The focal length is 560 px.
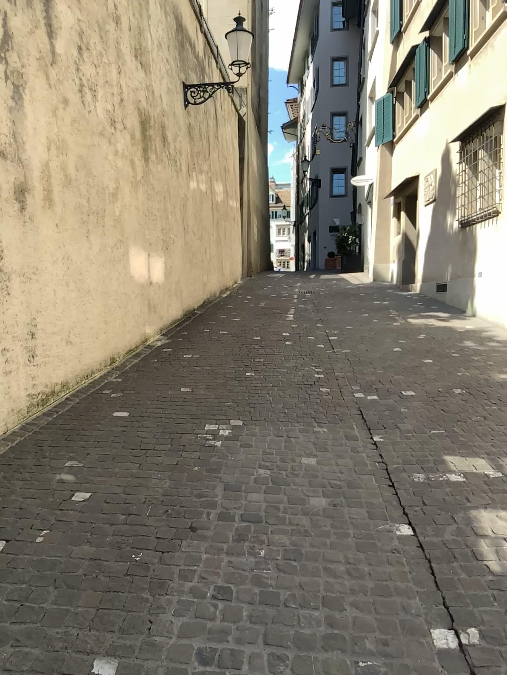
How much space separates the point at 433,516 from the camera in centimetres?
292

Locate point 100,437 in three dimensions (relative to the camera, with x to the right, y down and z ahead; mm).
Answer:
(-1056, 701, 3863)

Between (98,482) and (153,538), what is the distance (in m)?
0.68

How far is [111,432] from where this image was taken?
3977 millimetres

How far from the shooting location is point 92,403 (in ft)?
15.2

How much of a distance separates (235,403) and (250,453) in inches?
42.7

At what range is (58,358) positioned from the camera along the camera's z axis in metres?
4.60

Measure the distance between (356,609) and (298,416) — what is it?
2.30 m

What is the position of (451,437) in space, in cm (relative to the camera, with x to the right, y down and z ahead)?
(139, 72, 397)

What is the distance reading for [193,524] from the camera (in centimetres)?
279

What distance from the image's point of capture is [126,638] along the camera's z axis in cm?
198

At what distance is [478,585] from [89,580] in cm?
160

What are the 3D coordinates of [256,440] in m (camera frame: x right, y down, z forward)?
(0.01, 0.73, 3.95)

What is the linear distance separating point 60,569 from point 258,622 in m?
0.87

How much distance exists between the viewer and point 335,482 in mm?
3314

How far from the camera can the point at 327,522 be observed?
2863 millimetres

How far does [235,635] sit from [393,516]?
3.98ft

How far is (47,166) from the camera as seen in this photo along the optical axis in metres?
4.57
